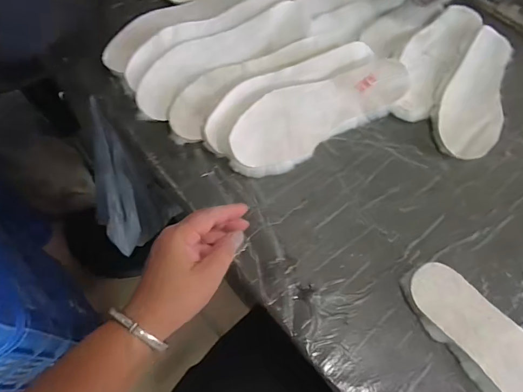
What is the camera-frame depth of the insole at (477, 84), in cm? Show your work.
Opposite edges: (491, 27), (458, 158)
Actual span parallel to the image plane ≈ 20.9 cm
Apparent span = √((491 - 458)² + (158 - 27)²) = 135 px
Focal length ≈ 380 px
Distance = focal length · actual span / apparent span = 380 · 20.9 / 135 = 58.8 cm
